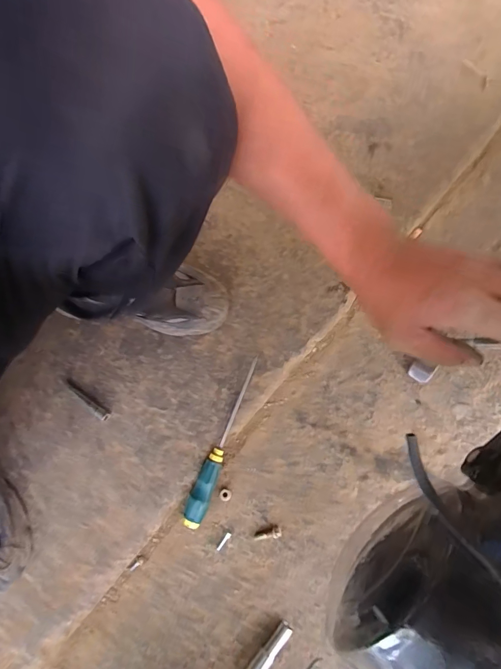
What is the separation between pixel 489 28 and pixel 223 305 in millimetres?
816

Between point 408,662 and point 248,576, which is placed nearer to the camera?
point 408,662

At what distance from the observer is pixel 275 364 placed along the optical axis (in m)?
0.578

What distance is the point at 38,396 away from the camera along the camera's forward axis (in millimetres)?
584

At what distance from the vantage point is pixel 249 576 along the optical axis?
518mm

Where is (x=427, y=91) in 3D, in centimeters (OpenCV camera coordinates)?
(33.7, -46.4, 72.9)

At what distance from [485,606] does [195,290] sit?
475mm

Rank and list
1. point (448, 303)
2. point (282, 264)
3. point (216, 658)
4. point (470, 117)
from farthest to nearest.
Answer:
point (470, 117) → point (282, 264) → point (216, 658) → point (448, 303)

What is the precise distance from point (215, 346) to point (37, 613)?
0.426 m

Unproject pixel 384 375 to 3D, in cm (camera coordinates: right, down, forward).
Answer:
(20.6, 6.2, 59.0)

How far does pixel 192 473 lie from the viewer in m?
0.546

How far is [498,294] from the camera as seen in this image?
268 mm

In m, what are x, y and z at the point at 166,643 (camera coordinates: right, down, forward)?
(-0.110, 0.404, 0.500)

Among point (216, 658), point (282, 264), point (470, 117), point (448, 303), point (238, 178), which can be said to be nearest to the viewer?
point (448, 303)

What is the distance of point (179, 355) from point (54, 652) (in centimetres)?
42.2

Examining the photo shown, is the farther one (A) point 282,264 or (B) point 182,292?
(A) point 282,264

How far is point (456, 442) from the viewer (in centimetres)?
54.9

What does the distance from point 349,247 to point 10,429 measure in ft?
1.788

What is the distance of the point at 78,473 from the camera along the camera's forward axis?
0.553m

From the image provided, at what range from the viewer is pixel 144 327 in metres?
0.609

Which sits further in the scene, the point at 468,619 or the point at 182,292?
the point at 182,292

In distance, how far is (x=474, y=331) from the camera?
267 mm

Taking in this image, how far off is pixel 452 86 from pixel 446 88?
0.012 m
